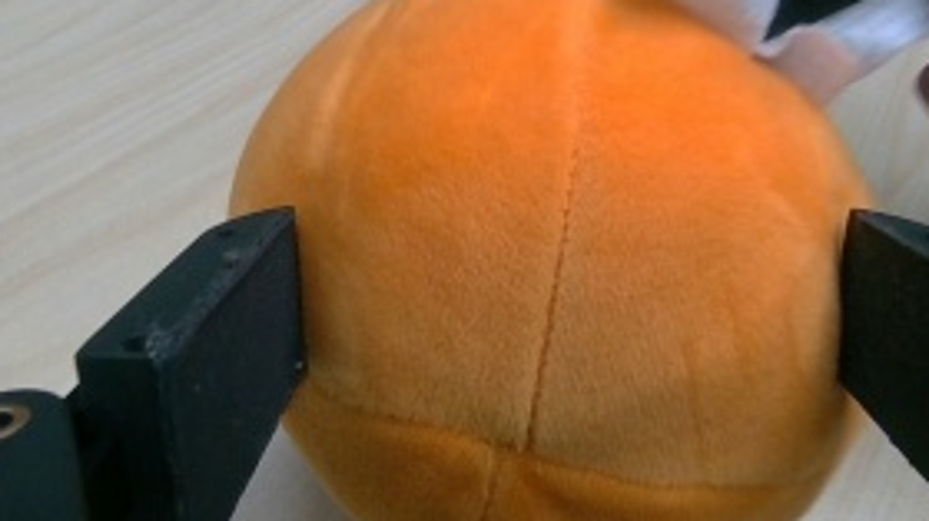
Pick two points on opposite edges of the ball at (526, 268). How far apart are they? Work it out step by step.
True size ~ 9.2 cm
Opposite edges: (272, 99), (830, 470)
Size in pixels = sqrt((830 - 272)**2 + (470 - 99)**2) = 670 px
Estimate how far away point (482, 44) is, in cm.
9.0
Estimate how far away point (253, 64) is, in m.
0.28
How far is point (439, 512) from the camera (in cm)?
8.7
